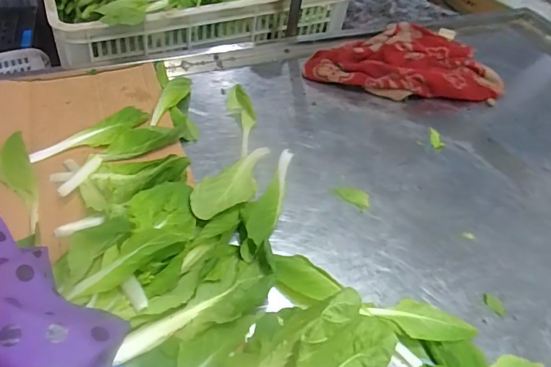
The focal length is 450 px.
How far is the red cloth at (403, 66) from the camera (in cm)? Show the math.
Edge pixels: (302, 75), (500, 77)
Actual size: about 35.2 cm
Size in the image = sqrt((500 - 302)^2 + (77 - 75)^2) = 198 px
Depth = focal length * actual size / size in the image = 450 * 35.2 / 198 = 80.0 cm
